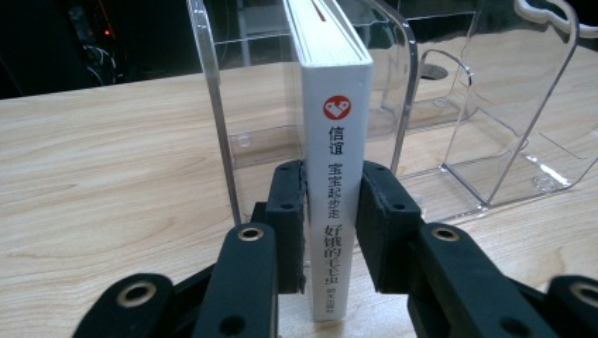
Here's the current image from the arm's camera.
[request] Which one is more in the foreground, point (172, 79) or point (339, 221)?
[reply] Point (339, 221).
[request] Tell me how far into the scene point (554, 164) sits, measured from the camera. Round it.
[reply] 24 centimetres.
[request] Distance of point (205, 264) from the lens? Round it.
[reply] 18 centimetres.
